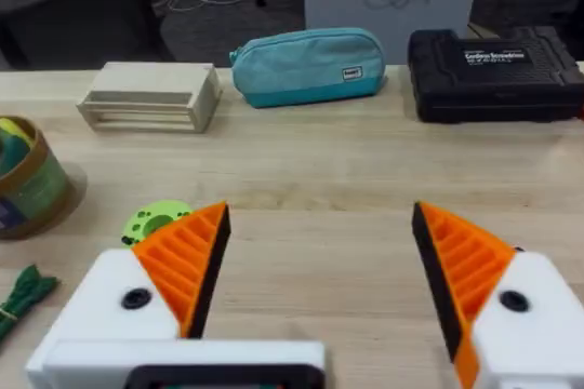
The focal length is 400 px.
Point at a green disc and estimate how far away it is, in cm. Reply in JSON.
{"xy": [158, 214], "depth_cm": 48.7}
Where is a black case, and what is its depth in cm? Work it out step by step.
Location: (509, 77)
Edges: (412, 76), (581, 73)
Apparent size = √((581 − 412)² + (76 − 73)²) = 169 px
Real size ≈ 22.8 cm
Depth = focal length × real size / apparent size = 400 × 22.8 / 169 = 54.0 cm
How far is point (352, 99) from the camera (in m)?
0.63
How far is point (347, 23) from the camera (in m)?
1.53
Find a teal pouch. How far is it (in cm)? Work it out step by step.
Location: (313, 65)
Edges: (232, 75), (383, 57)
Apparent size = √((383 − 232)² + (75 − 57)²) = 152 px
Real size ≈ 23.3 cm
Depth = focal length × real size / apparent size = 400 × 23.3 / 152 = 61.3 cm
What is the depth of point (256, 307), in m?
0.43
